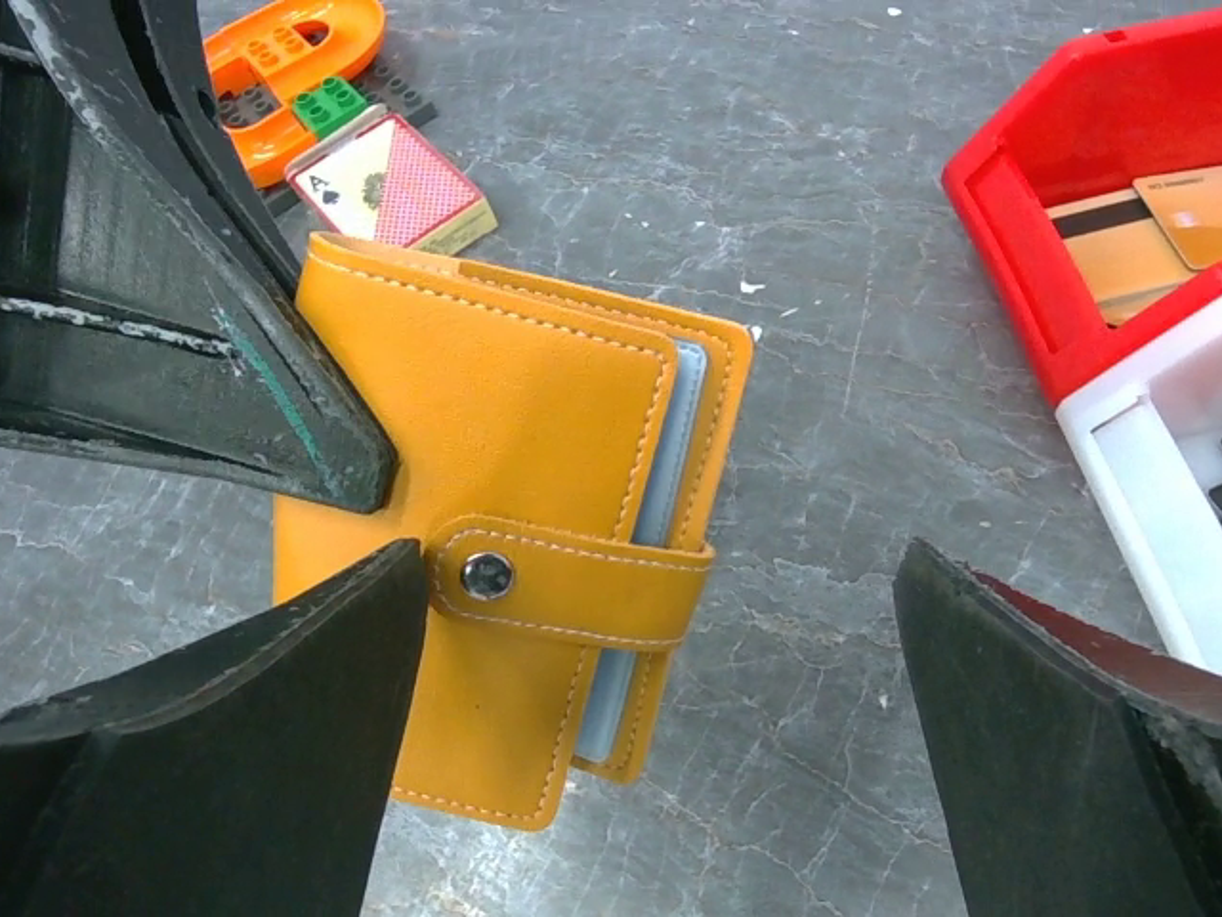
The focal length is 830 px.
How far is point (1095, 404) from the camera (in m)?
0.272
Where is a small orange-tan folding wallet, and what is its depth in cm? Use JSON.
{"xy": [547, 386], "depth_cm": 14.8}
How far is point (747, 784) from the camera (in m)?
0.268
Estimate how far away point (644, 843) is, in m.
0.263
